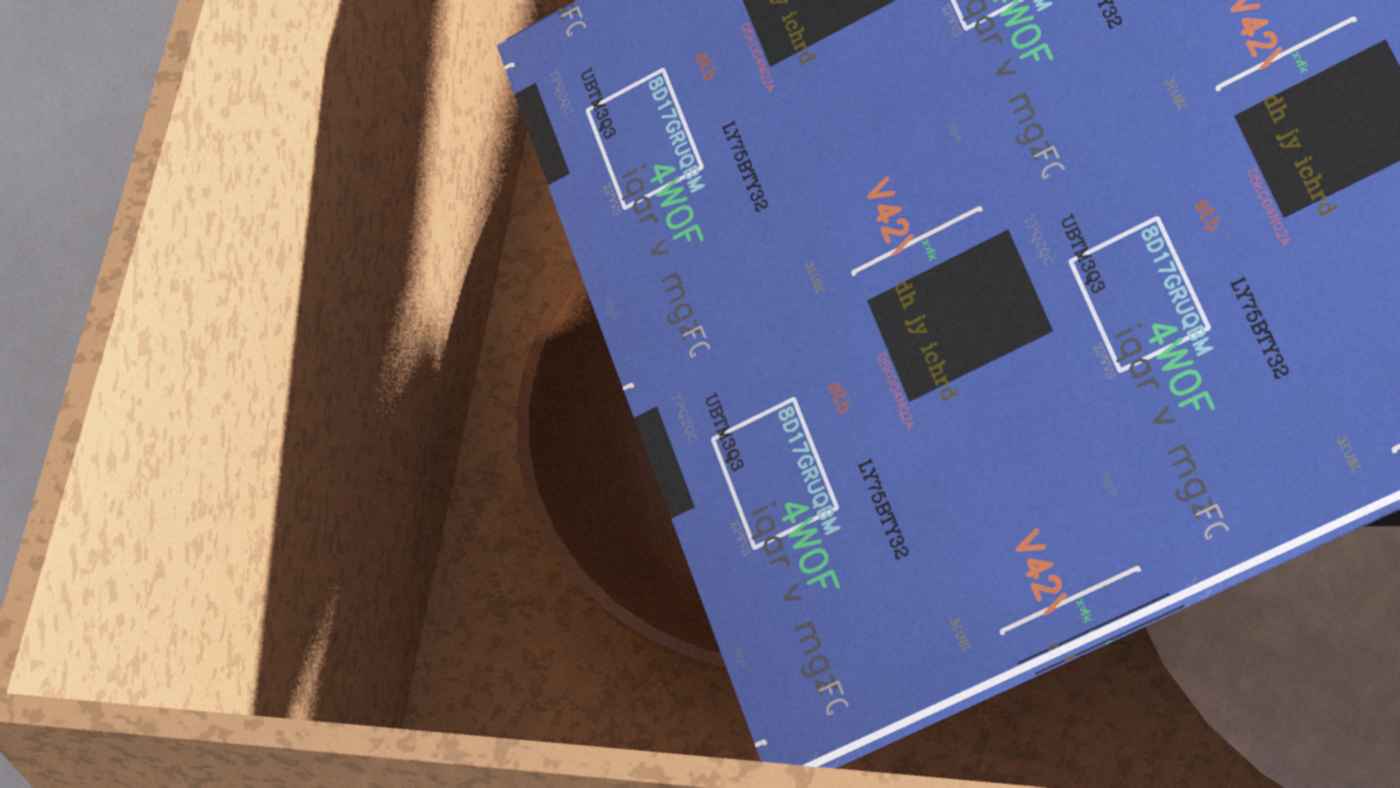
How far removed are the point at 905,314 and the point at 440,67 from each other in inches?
7.80

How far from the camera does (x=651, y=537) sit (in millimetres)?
676

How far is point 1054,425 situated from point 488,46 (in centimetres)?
26.4

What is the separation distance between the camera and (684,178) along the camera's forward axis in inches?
20.89

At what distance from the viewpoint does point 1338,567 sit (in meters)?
0.65

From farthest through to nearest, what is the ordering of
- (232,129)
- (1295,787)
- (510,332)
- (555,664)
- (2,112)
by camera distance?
(2,112)
(510,332)
(555,664)
(1295,787)
(232,129)

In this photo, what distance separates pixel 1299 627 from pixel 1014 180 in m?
0.18

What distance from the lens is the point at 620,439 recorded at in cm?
68.6

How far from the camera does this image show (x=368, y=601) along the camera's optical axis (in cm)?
63.5

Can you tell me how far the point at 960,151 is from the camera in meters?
0.51

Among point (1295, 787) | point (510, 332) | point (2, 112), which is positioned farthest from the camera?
point (2, 112)

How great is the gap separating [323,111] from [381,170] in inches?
1.76

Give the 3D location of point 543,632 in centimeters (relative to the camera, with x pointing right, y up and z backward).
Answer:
(-3.9, -5.9, -67.7)

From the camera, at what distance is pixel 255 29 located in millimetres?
535

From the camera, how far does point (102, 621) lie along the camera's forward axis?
1.572 feet

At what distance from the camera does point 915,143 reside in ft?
1.69

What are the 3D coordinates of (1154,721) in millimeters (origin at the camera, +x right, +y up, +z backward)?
(107, -77, -645)

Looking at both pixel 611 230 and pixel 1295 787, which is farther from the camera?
pixel 1295 787

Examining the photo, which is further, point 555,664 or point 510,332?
point 510,332

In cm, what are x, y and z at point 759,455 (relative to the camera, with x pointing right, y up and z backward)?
(1.1, -1.1, -51.0)

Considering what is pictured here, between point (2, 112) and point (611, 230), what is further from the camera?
point (2, 112)

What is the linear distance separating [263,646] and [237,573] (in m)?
0.03

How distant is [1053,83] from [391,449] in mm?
208
